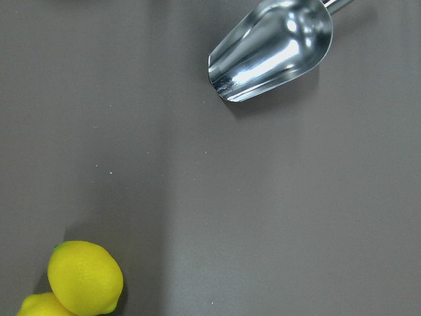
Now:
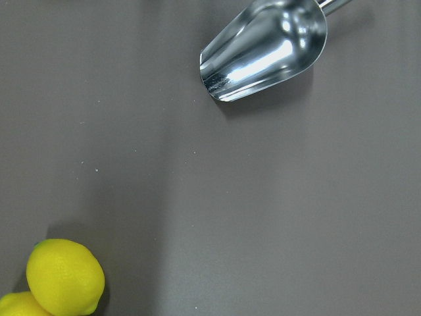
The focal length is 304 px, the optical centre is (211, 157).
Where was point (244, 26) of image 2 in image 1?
[250, 28]
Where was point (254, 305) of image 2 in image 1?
[267, 299]
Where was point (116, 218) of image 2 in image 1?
[131, 218]
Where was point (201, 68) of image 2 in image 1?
[209, 70]
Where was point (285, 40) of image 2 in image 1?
[291, 40]
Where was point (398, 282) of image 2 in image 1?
[407, 273]
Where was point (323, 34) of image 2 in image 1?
[328, 33]
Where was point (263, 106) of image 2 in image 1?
[271, 106]
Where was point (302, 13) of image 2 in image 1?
[307, 13]
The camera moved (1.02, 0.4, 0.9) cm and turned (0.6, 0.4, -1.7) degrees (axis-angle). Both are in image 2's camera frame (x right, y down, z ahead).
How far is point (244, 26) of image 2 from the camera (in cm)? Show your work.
Match in image 1: (250, 28)
Lens distortion: small
Without the rotation = (250, 28) rotated by (-0.6, -0.4, 1.7) degrees = (251, 33)
Disparity in x = 251 − 244 = 7 px, too small to triangulate
Estimated depth ≈ 34.3 cm
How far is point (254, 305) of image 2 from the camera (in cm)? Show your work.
Match in image 1: (267, 299)
Lens distortion: small
Without the rotation = (267, 299) rotated by (-0.6, -0.4, 1.7) degrees = (261, 304)
Disparity in x = 261 − 254 = 7 px, too small to triangulate
Estimated depth ≈ 35.7 cm
